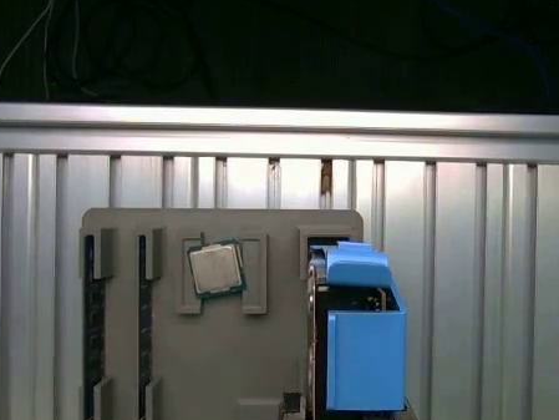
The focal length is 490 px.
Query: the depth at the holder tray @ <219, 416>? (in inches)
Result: 14.4 inches.
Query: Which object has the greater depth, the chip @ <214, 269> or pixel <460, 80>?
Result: Pixel <460, 80>.
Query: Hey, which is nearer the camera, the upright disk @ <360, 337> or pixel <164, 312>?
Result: The upright disk @ <360, 337>.
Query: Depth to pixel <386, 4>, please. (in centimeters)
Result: 119.9 centimeters.
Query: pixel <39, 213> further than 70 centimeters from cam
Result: Nope.
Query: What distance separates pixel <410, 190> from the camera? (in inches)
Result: 14.6 inches.
